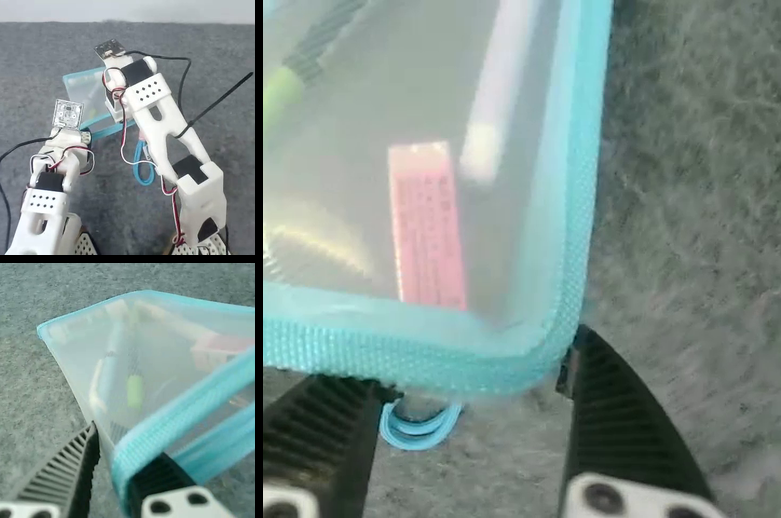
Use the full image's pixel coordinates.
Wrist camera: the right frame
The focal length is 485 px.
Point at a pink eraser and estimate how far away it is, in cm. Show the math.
Pixel: (428, 221)
Edges: (393, 231), (457, 224)
Span in the image = √((457 - 393)² + (231 - 224)²) = 64 px
Actual span ≈ 2.3 cm
Depth = focal length · actual span / span in the image = 485 · 2.3 / 64 = 17.4 cm
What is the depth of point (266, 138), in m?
0.180
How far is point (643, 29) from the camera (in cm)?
18.4
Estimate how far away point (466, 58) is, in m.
0.181
